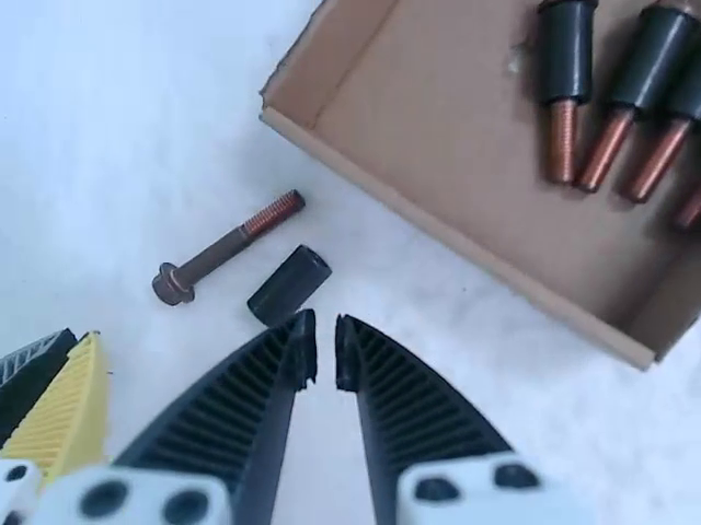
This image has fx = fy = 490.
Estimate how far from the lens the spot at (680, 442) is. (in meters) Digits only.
0.182
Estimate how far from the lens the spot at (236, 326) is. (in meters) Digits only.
0.224
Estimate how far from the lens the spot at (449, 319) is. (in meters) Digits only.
0.204
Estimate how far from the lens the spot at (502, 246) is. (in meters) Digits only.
0.200
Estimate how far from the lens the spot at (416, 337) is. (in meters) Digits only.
0.206
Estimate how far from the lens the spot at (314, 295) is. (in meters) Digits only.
0.217
